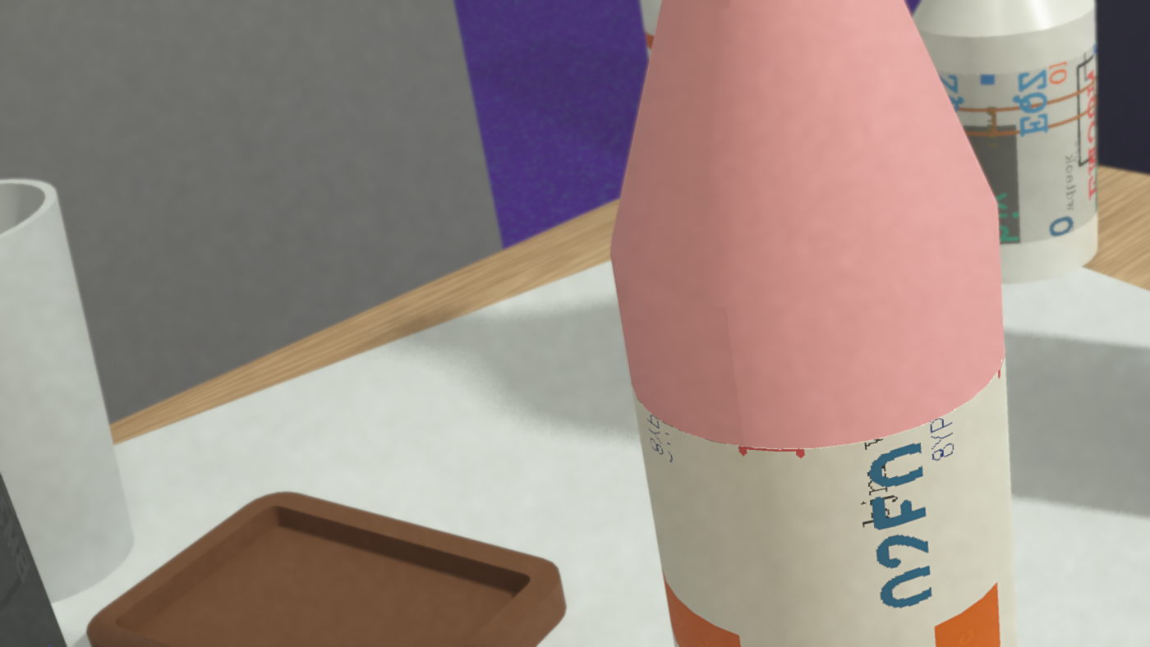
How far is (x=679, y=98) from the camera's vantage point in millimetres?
209

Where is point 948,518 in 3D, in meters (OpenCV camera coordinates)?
(0.057, 0.030, 0.223)

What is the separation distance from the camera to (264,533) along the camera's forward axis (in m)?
0.434

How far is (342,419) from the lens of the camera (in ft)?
1.636

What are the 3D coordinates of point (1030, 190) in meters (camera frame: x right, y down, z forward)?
(0.153, -0.044, 0.493)

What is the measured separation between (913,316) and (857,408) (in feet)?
0.050

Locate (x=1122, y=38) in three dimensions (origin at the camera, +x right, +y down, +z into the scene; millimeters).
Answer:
(642, -335, 1727)

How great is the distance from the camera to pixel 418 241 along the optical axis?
3.228 feet

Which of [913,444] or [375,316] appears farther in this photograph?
[375,316]

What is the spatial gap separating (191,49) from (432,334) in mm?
385

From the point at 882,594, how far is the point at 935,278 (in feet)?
0.167

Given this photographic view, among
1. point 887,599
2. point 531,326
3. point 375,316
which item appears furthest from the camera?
point 375,316

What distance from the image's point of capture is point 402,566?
1.335ft

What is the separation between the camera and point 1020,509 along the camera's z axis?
38.9 centimetres

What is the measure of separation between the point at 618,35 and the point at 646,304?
141.05 inches

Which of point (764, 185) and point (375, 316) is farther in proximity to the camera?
point (375, 316)

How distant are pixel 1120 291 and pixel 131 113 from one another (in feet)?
1.867

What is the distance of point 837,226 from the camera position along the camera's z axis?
0.202m

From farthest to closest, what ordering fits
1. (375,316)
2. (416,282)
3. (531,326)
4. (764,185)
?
(416,282) > (375,316) > (531,326) > (764,185)

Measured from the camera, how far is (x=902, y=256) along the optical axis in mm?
204

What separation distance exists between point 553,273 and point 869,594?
373 millimetres

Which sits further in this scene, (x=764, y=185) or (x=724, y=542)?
(x=724, y=542)

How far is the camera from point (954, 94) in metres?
0.489
